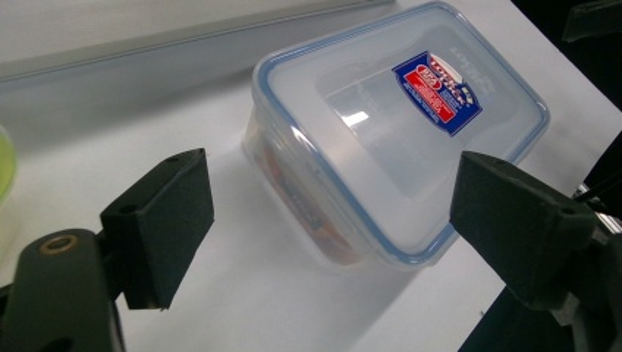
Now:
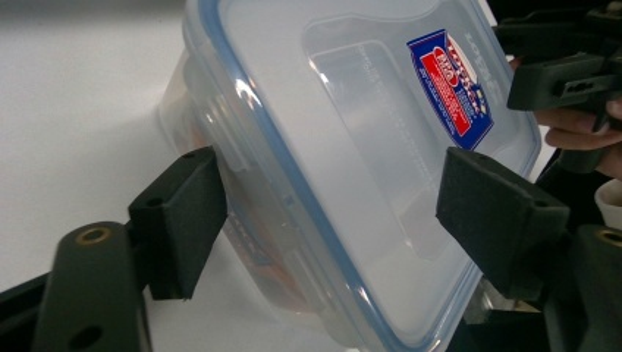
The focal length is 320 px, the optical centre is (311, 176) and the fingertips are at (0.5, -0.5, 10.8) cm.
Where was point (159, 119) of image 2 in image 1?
[244, 149]
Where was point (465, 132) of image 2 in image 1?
[450, 119]
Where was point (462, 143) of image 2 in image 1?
[447, 127]
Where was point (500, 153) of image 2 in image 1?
[495, 130]
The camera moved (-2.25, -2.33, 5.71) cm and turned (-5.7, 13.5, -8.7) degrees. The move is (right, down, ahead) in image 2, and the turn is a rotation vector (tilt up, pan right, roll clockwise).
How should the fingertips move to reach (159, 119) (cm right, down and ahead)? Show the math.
In image 1: (244, 149)
Lens distortion: small
Without the rotation = (244, 149) rotated by (5.7, -13.5, 8.7) degrees = (166, 96)
Disparity in y = 96 - 119 = -23 px
Pixels from centre = 96 - 176 = -80 px
Depth = (focal length * move down - pixels from centre * move ahead) / disparity = (320 * (-2.33) - (-80) * 5.71) / (-23) = (-745.6 - (-456.8)) / (-23) = -288.8 / (-23) = 12.6 cm
Right of the camera = (x - centre x) * depth / focal length = (159 - 311) * 12.6 / 320 = -6.0 cm
Down from the camera = (y - centre y) * depth / focal length = (119 - 176) * 12.6 / 320 = -2.2 cm
From the fingertips = (right, down, depth) - fingertips = (-6.0, -2.2, 12.6) - (0.5, -0.5, 10.8) = (-6.5, -1.7, 1.8) cm
If I closed now, would that point be between the fingertips? no
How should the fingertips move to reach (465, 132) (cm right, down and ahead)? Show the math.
In image 1: (450, 119)
Lens distortion: small
Without the rotation = (450, 119) rotated by (5.7, -13.5, 8.7) degrees = (378, 106)
Disparity in x = 378 - 465 = -87 px
Pixels from centre = 378 - 311 = 67 px
Depth = (focal length * move right - pixels from centre * move ahead) / disparity = (320 * (-2.25) - 67 * 5.71) / (-87) = (-720 - 382.57) / (-87) = -1102.57 / (-87) = 12.7 cm
Right of the camera = (x - centre x) * depth / focal length = (465 - 311) * 12.7 / 320 = 6.1 cm
Down from the camera = (y - centre y) * depth / focal length = (132 - 176) * 12.7 / 320 = -1.7 cm
From the fingertips = (right, down, depth) - fingertips = (6.1, -1.7, 12.7) - (0.5, -0.5, 10.8) = (5.6, -1.2, 1.9) cm
If I closed now, would that point be between the fingertips? no
